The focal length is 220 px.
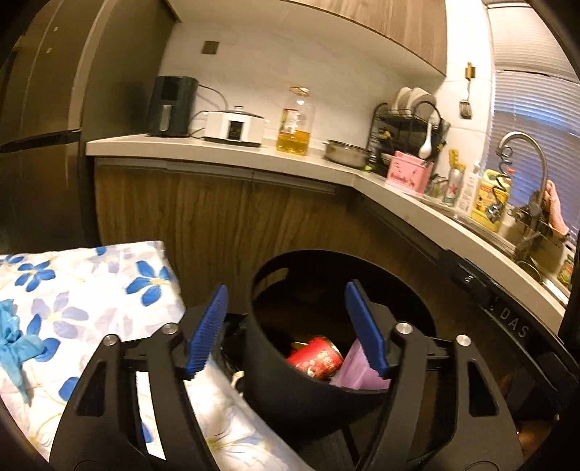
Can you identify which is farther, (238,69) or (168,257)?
(238,69)

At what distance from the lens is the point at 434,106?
2.713ft

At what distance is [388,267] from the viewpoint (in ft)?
1.77

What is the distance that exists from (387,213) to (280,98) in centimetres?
90.8

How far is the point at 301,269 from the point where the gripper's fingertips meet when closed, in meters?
0.19

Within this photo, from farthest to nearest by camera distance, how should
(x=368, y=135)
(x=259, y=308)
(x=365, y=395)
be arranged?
(x=368, y=135)
(x=259, y=308)
(x=365, y=395)

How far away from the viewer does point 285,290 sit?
321 millimetres

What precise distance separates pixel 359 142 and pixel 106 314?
1427mm

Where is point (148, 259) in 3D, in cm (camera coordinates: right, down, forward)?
(-24.0, 5.0, 32.7)

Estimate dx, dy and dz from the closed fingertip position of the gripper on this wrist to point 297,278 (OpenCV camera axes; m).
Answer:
(0.014, 0.036, 0.194)

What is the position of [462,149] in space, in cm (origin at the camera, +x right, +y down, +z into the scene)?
(85.9, -39.7, 77.5)

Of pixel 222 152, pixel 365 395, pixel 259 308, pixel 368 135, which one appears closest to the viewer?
pixel 365 395

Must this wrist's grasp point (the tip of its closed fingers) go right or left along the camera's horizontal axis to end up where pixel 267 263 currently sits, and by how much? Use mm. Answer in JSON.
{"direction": "left", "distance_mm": 24}

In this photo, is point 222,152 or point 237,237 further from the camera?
point 237,237

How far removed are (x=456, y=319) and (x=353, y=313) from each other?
14.62 inches

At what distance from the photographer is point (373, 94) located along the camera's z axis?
44.38 inches

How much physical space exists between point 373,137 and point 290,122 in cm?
61.3

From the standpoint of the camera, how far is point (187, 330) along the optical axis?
72 millimetres

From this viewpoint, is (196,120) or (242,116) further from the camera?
(196,120)

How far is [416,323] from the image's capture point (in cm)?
23.3

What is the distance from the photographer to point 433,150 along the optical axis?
3.035ft

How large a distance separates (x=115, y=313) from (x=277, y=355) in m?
0.23

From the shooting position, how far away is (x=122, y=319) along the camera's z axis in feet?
0.67

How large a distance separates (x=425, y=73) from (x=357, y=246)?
118.8 centimetres

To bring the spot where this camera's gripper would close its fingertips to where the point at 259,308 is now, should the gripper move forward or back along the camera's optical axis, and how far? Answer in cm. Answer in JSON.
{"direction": "forward", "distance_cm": 15.9}

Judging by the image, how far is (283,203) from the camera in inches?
29.56

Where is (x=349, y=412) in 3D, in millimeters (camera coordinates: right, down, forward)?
(53, 156, 137)
